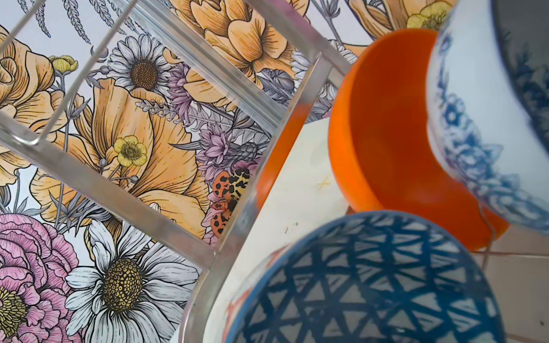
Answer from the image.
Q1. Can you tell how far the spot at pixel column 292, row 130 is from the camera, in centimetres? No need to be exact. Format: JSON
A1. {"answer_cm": 20}

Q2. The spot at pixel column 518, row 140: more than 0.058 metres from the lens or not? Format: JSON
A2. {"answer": true}

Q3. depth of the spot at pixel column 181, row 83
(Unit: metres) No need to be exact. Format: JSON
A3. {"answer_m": 0.59}

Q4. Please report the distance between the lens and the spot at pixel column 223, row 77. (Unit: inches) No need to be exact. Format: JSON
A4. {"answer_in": 24}

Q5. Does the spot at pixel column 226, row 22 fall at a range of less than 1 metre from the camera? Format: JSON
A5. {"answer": true}

